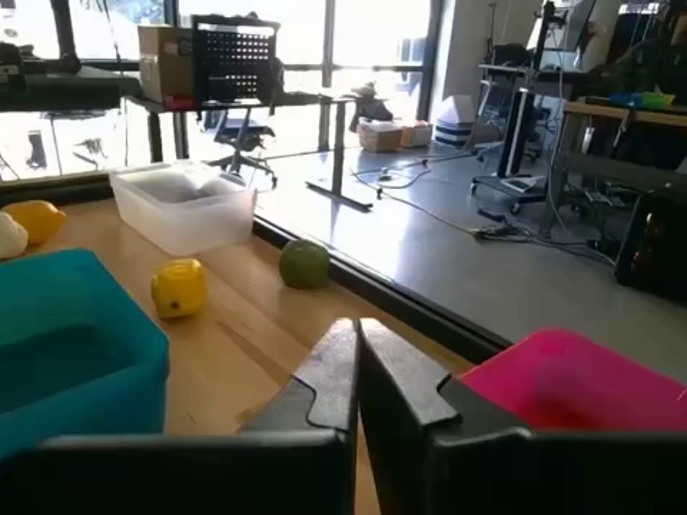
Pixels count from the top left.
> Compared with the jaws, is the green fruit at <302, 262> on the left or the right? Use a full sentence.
Relative to my fingers, the green fruit at <302, 262> is on my left.
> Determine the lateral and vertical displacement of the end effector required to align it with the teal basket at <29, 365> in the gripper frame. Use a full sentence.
Centering the claw on the teal basket at <29, 365> means moving it 0.227 m left and 0.139 m down.
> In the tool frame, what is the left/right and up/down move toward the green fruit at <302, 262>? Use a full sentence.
The sideways and vertical offset from the gripper's axis to the green fruit at <302, 262> is 0.028 m left and 0.111 m down.
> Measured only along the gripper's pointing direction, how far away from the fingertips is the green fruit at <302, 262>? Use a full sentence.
In the gripper's forward direction, the gap from the tips to the green fruit at <302, 262> measures 0.336 m.
